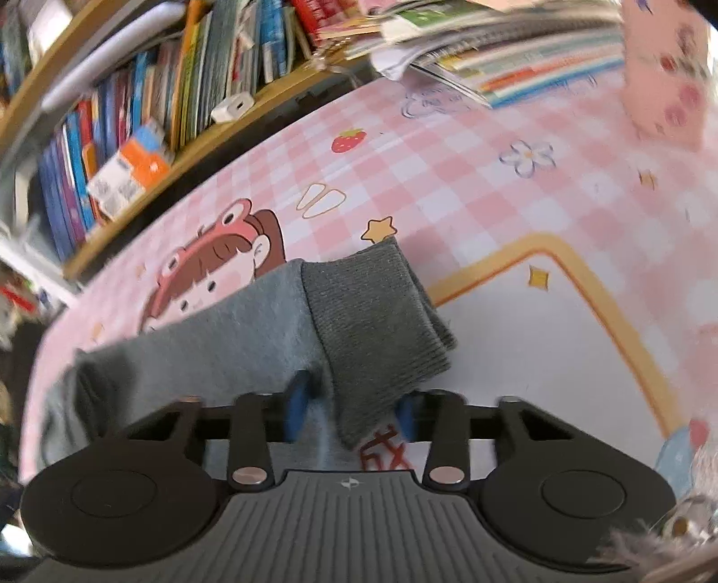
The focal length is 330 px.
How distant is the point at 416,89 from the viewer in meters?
0.31

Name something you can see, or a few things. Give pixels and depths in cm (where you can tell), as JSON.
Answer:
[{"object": "bookshelf", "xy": [135, 135], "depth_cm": 35.5}, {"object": "ribbed cuff", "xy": [377, 332]}]

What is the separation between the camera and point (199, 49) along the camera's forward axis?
333 millimetres

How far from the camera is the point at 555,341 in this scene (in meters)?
0.14

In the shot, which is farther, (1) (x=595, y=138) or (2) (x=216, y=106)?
(2) (x=216, y=106)

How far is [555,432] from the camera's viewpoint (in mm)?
69

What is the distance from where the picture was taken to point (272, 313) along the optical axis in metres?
0.17

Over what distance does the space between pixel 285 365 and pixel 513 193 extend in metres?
0.18

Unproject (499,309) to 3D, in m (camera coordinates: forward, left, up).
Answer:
(0.165, -0.079, -0.004)

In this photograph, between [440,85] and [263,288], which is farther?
[440,85]

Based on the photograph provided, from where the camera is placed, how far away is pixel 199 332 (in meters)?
0.22

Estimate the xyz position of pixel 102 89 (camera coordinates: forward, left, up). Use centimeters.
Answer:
(31.5, 36.1, 31.1)

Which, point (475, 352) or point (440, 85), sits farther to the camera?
point (440, 85)

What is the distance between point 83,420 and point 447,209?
0.32 meters

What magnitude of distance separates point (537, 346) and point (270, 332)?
13.5 cm

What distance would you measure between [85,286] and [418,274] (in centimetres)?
63.3

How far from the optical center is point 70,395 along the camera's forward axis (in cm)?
20.2

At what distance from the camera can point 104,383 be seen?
0.24m
